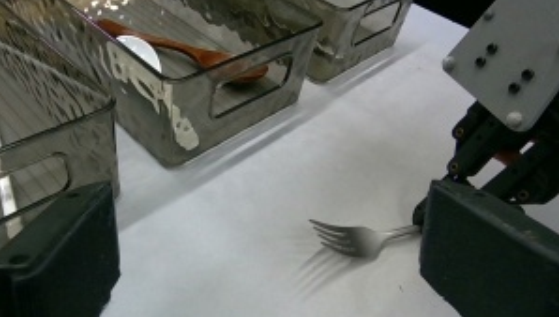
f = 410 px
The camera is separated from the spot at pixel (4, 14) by 271 mm.
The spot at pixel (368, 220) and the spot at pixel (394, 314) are 69 mm apart.
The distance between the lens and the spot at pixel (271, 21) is 363 mm.
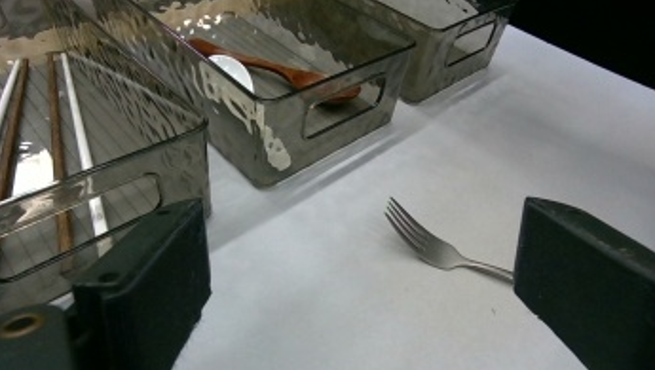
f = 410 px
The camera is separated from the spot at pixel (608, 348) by 70 mm.
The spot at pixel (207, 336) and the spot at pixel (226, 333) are 10 mm apart.
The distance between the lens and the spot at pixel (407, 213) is 296 mm.
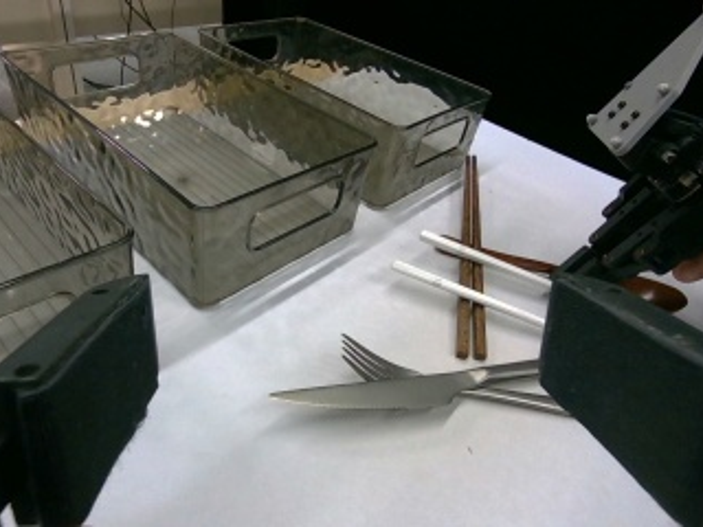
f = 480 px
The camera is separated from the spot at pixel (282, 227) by 363 mm.
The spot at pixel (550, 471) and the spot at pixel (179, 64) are 451 mm apart.
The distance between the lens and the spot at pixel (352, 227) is 377 mm.
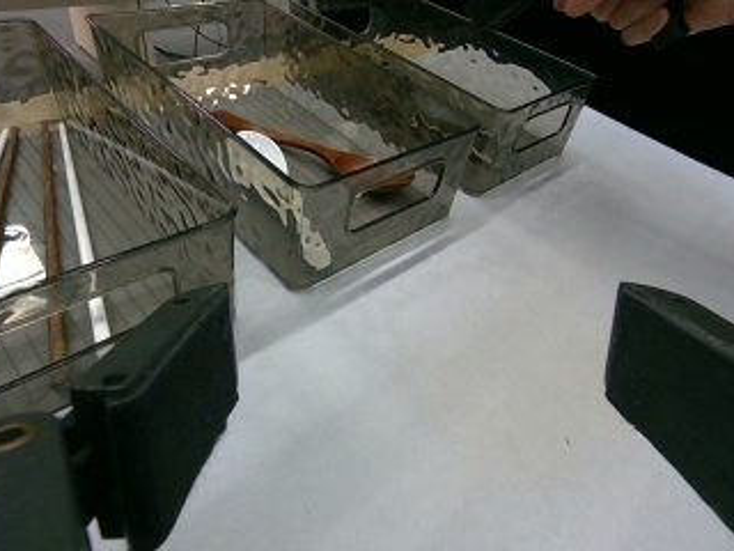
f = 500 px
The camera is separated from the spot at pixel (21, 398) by 208 mm.
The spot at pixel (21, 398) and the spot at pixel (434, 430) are 183 mm apart.
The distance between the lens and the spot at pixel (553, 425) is 261 mm.
